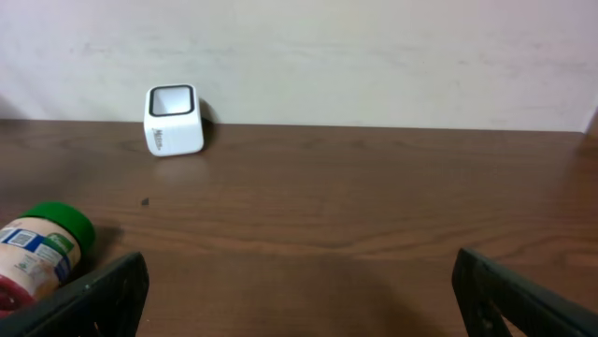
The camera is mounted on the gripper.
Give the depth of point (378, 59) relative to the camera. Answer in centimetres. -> around 53.5 cm
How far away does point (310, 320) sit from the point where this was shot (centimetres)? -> around 25.3 cm
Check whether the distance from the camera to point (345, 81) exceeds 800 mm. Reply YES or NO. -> NO
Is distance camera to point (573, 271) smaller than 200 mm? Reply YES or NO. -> NO
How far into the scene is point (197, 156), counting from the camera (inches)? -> around 19.6 in
